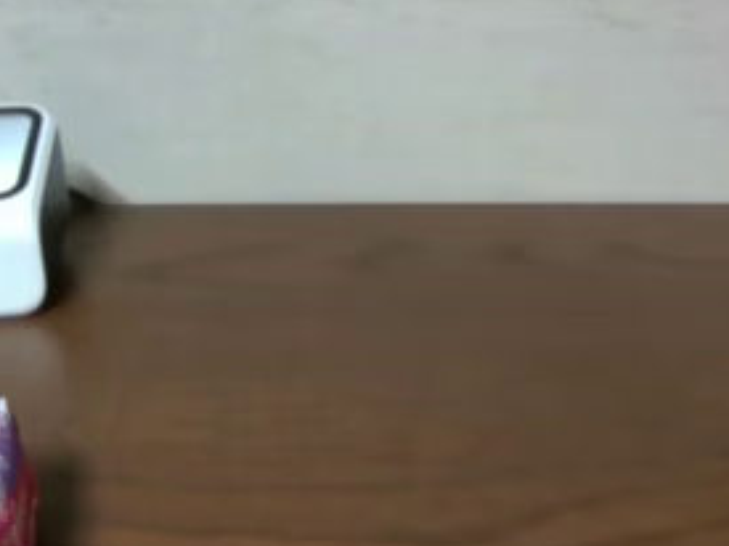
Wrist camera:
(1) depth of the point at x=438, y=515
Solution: Roughly 33.8 cm.
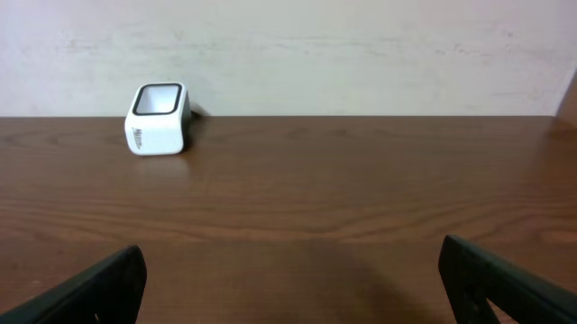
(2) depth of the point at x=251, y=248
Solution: Roughly 31.0 cm.
